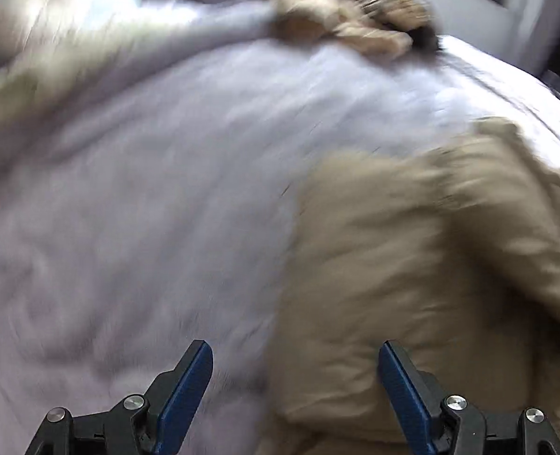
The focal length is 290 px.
At what distance from the camera does the point at (355, 326) appear? I need it in inches. Use a full sentence.
The point at (355, 326) lies at roughly 4.5 inches from the camera.
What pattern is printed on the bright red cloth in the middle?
It's olive-brown, no visible print
what depth is the point at (214, 256) at
I need it in inches. Use a full sentence.
Along the camera's viewing axis, the point at (214, 256) is 6.8 inches out.
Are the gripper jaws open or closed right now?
The gripper is open, with a gap between its two dark fingers.
Please tell me whether the point at (501, 234) or the point at (153, 275) is farther from the camera. Use a full sentence.
Between the point at (153, 275) and the point at (501, 234), the one that lies farther from the camera is the point at (153, 275).
What's the depth to the spot at (424, 286)? I need it in inches. Use a full sentence.
Seen from the camera, the spot at (424, 286) lies at a depth of 4.7 inches.
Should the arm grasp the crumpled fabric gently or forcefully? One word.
Gently
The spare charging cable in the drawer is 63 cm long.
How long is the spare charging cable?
63 cm
